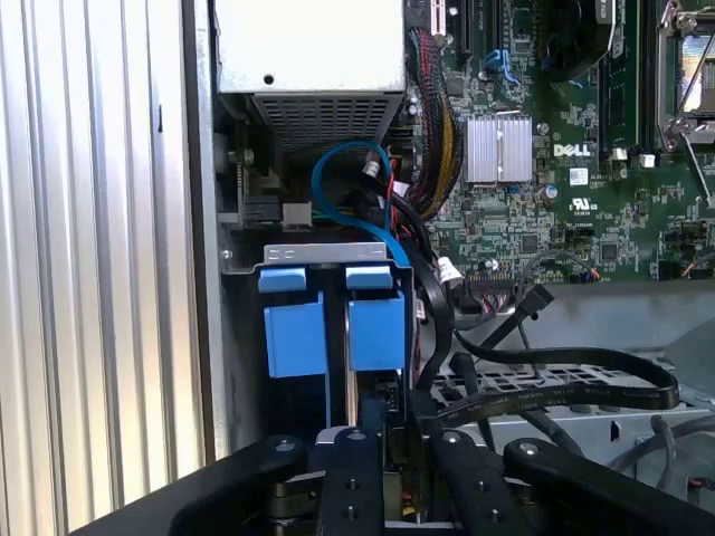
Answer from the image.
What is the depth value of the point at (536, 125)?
29.6 centimeters from the camera.
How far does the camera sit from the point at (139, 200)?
The depth is 30.2 centimeters.
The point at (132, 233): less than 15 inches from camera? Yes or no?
Yes.
